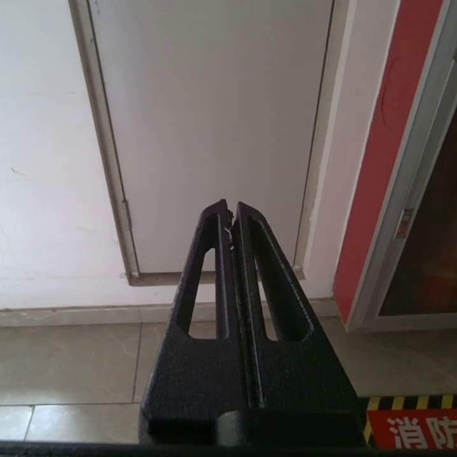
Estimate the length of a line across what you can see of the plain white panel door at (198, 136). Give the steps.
Physical size ≈ 50.0 cm
Edge pixels: (113, 136), (312, 136)
Apparent size = 312 - 113 = 199 px
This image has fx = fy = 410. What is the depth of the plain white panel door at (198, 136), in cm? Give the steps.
Depth = focal length · physical size / apparent size = 410 · 50.0 / 199 = 103.0 cm
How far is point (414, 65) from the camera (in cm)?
76.9
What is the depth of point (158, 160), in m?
1.090
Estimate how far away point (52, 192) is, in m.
1.125
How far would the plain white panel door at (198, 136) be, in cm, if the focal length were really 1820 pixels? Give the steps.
Depth = focal length · physical size / apparent size = 1820 · 50.0 / 199 = 457.3 cm
